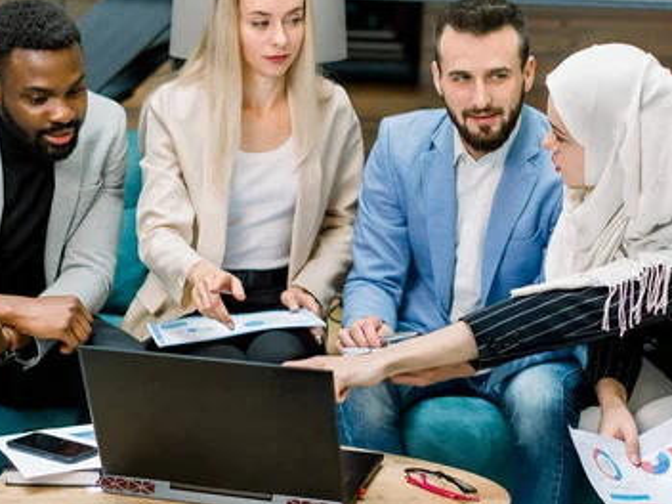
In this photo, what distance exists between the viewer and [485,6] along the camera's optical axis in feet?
9.33

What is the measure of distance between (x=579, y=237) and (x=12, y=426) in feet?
3.80

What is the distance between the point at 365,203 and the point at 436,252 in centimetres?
19

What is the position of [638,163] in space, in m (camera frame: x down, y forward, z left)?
(-0.14, 2.43, -0.49)

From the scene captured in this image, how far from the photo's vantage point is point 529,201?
295 cm

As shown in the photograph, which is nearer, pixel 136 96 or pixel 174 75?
pixel 174 75

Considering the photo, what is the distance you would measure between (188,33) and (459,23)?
85cm

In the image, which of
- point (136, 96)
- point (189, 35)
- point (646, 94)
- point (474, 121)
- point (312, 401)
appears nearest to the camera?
point (312, 401)

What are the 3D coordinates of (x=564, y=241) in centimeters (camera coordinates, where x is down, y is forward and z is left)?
(-2, 265, -40)

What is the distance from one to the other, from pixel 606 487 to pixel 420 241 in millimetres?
746

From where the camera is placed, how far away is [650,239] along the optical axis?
2.48m

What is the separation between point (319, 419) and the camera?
204cm

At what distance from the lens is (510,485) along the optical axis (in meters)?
2.79

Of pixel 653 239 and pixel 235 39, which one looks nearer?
pixel 653 239

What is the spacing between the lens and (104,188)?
3.04 metres

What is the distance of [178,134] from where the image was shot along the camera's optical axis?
3.13 metres

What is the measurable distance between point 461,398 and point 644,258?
1.88ft

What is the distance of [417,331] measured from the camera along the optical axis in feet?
9.76

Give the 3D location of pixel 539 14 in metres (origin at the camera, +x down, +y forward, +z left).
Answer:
(-1.07, 6.70, -0.91)

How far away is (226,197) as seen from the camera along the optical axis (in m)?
3.09

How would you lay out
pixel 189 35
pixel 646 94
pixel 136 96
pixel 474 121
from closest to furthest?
pixel 646 94, pixel 474 121, pixel 189 35, pixel 136 96

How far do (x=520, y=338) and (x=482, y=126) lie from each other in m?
0.59

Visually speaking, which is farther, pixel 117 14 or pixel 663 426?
pixel 117 14
